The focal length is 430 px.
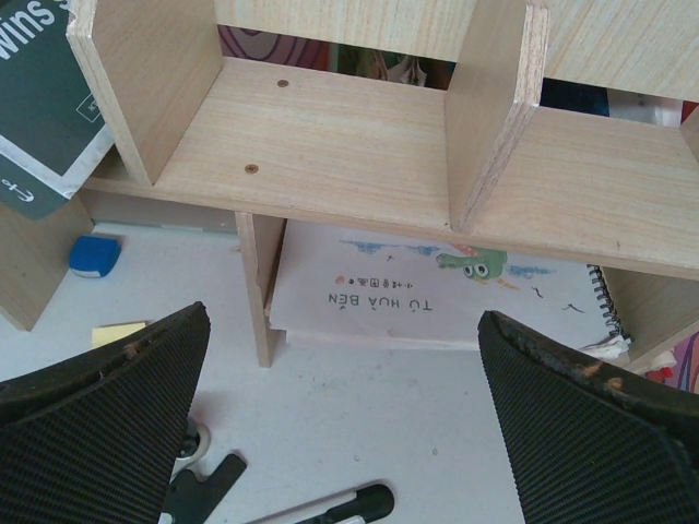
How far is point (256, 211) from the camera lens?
0.847 ft

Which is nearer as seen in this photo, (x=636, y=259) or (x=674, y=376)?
(x=636, y=259)

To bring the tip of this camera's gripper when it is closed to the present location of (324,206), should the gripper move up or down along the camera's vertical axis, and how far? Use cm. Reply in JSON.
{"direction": "up", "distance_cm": 5.2}

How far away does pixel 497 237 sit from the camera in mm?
255

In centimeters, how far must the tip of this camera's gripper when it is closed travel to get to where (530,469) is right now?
7.1

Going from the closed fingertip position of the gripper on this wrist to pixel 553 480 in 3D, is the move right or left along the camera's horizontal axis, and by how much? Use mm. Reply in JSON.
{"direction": "right", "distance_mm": 48}

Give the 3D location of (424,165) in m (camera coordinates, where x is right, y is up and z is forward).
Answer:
(0.050, 0.067, 0.285)

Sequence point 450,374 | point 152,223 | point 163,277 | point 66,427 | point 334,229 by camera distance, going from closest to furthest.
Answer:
point 66,427 → point 334,229 → point 450,374 → point 163,277 → point 152,223

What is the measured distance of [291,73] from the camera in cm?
32.9

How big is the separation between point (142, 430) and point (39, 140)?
167 millimetres

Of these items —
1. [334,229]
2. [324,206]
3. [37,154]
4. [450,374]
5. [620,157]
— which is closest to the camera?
[37,154]

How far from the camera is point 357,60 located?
547 mm

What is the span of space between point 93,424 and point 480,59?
0.832 ft

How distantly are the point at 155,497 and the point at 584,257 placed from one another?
25.3 cm

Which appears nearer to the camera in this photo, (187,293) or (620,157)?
(620,157)

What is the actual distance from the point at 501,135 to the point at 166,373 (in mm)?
169

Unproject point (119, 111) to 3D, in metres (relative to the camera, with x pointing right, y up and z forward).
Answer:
(-0.112, 0.076, 0.211)

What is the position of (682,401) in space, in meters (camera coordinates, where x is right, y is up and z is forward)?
(0.057, -0.023, 0.073)

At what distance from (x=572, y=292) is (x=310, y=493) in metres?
0.292

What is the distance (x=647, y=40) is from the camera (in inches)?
11.09

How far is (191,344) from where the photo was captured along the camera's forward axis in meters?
0.133

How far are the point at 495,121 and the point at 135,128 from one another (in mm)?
182

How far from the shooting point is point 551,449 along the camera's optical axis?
0.099 metres

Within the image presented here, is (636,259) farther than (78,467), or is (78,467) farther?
(636,259)

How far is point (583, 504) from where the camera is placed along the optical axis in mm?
85

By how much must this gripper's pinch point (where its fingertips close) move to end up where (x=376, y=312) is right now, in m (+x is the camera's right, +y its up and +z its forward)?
(0.024, -0.019, 0.196)

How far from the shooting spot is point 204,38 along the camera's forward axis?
11.28 inches
